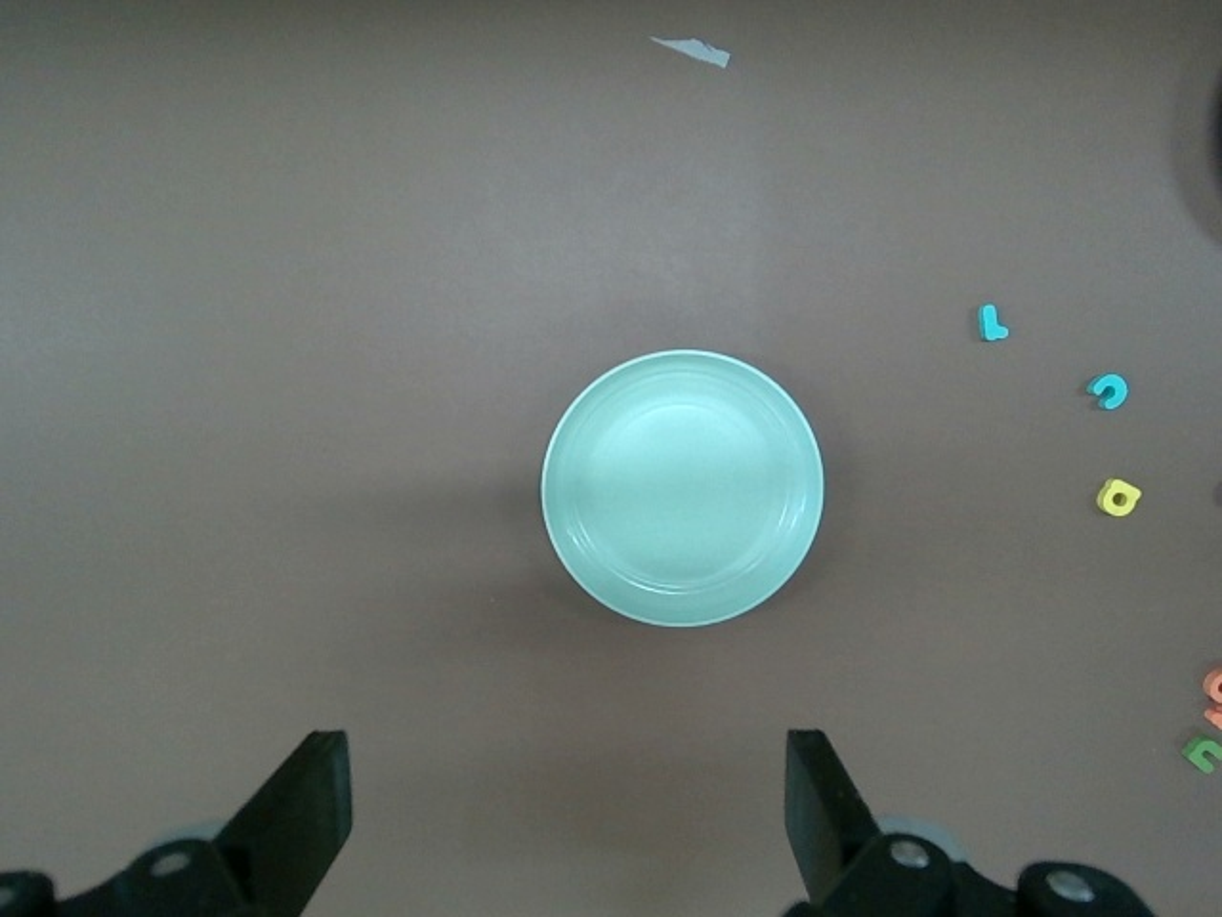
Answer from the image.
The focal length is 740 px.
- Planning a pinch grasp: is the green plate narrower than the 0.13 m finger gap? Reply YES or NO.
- NO
